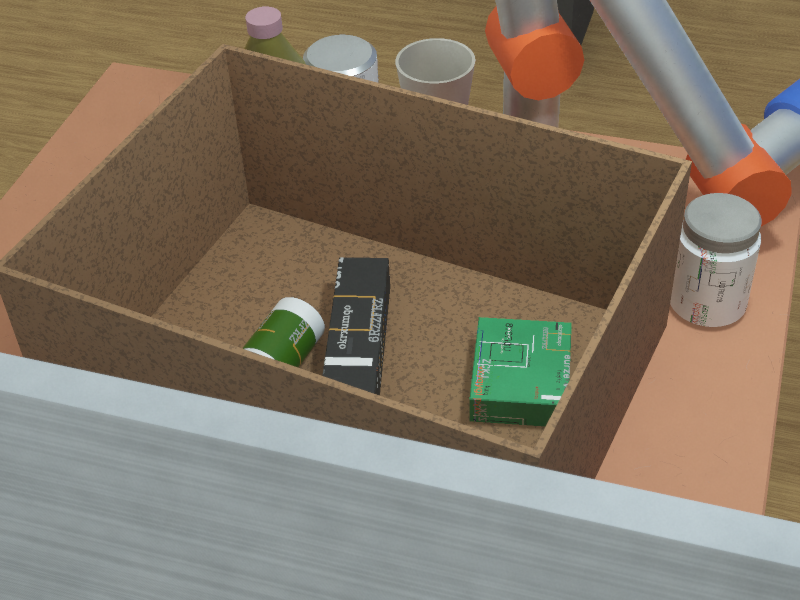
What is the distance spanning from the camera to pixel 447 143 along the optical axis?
3.307ft

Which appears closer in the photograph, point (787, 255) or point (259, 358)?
point (259, 358)

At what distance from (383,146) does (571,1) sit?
1441mm

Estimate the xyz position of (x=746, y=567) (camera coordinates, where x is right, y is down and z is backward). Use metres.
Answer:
(0.130, 0.100, -0.476)

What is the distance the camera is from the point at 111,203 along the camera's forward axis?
0.965 meters

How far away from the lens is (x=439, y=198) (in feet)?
3.452

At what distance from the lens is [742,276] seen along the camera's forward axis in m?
0.993

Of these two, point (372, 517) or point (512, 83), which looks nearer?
point (372, 517)

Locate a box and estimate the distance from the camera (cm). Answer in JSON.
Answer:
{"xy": [519, 370], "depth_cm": 96.9}

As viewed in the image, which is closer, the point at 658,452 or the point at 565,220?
the point at 658,452

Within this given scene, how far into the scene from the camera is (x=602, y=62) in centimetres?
254.6

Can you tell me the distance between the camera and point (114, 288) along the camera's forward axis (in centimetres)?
100.2

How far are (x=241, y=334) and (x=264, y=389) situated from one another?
0.240 m

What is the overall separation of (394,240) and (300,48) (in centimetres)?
159.8

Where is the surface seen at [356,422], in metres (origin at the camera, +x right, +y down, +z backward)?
(-0.027, 0.076, -0.790)

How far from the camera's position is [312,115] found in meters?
1.055

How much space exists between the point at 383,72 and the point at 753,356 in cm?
165.1

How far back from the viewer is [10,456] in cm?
58.1
